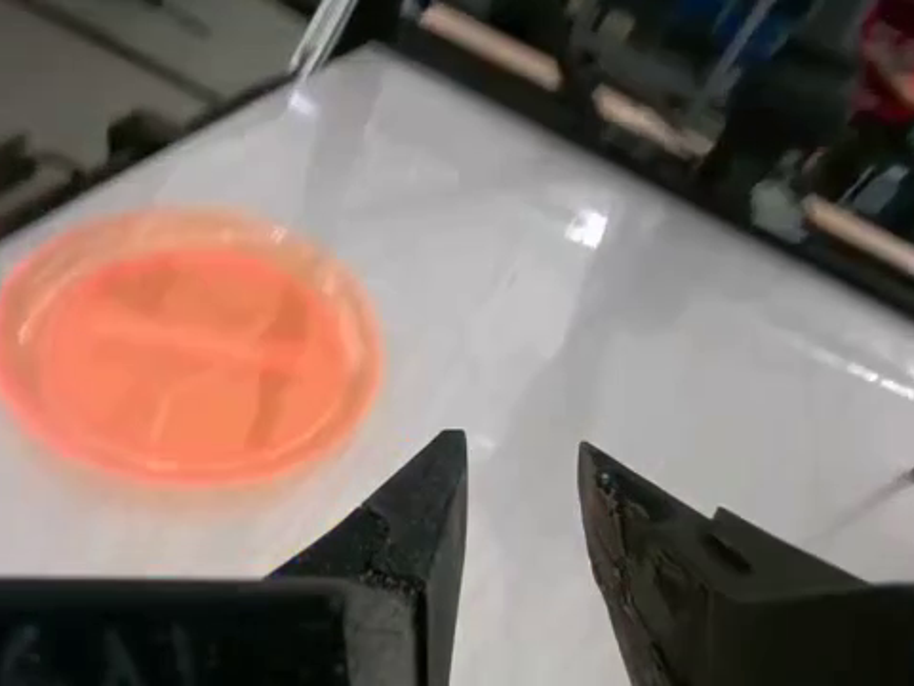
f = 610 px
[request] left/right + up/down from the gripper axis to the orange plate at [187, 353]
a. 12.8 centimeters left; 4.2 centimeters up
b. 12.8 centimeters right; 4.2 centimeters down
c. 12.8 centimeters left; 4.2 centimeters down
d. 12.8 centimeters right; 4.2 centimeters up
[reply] c.
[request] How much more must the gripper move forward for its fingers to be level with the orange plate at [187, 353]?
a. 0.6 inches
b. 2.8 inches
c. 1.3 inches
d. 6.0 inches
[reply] d.
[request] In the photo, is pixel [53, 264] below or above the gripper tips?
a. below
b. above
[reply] b.
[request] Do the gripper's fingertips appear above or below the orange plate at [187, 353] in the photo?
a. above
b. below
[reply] b.
